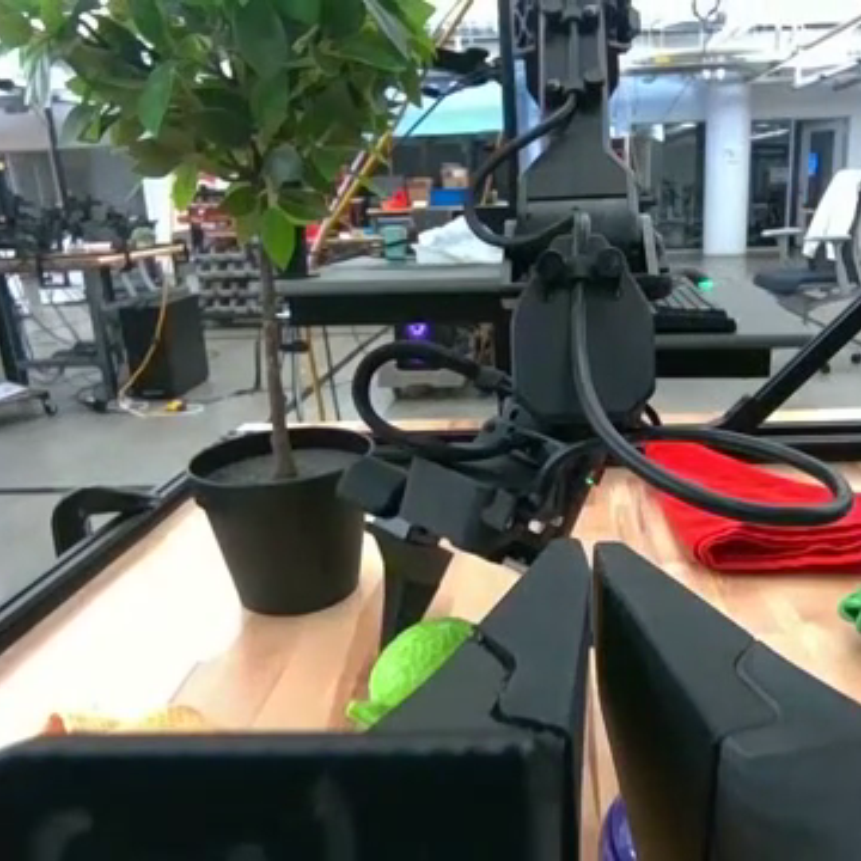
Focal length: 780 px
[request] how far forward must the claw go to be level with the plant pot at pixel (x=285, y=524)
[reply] About 34.1 centimeters.
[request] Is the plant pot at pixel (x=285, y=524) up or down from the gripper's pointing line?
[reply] Down.
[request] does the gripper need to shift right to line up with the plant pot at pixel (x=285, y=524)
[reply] No.
